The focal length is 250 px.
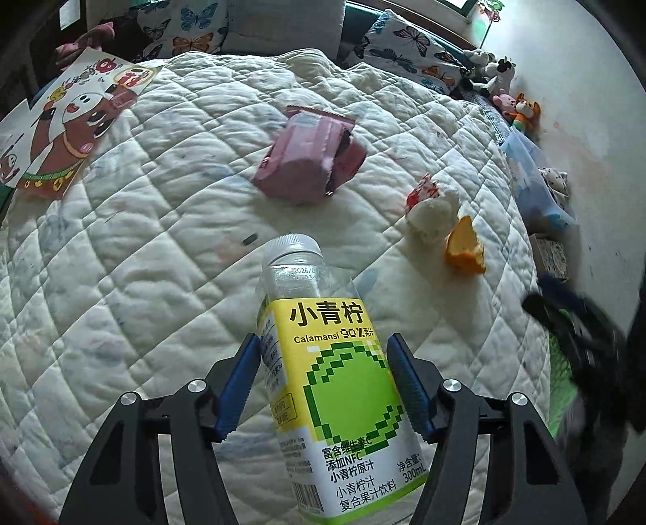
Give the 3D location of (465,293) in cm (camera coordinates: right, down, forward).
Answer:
(14.1, 1.8, 21.6)

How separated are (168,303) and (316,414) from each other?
131mm

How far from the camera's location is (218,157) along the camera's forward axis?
198 millimetres

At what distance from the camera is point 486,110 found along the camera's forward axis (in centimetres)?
88.2

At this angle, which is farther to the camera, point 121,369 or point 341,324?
point 121,369

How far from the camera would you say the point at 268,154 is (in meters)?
0.192

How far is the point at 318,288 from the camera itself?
0.358 ft

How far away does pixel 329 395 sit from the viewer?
0.085 m

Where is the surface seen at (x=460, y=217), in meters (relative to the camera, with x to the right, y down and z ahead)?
(0.158, -0.066, 0.249)

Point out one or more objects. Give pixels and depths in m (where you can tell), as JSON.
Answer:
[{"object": "white quilt", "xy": [141, 250], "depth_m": 0.158}, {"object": "cartoon poster", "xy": [69, 121]}, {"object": "pink wrapper", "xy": [311, 162], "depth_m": 0.186}, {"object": "crumpled tissue", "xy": [432, 210], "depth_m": 0.180}, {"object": "bottle", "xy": [335, 388], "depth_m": 0.087}]

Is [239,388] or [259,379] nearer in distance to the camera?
[239,388]

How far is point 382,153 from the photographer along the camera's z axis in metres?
0.251

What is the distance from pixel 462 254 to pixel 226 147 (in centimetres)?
24.2

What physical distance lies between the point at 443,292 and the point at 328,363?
16.0 cm

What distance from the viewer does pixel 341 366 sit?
0.093 metres

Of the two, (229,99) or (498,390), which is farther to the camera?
(229,99)

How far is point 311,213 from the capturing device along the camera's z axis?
200mm

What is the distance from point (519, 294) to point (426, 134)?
25.2 cm
